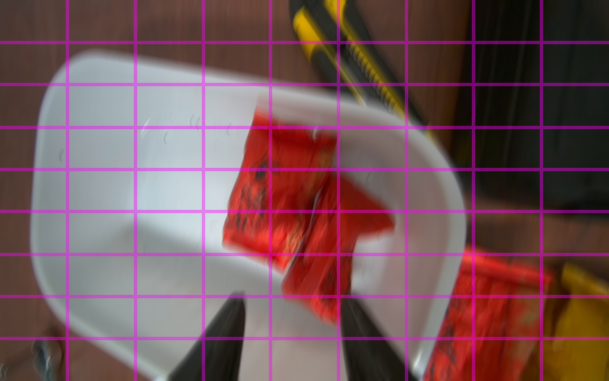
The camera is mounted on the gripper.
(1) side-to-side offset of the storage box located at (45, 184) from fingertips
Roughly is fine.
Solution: For the storage box located at (45, 184): 0.17 meters to the left.
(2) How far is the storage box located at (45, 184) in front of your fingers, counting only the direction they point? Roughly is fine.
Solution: The storage box located at (45, 184): 0.07 meters.
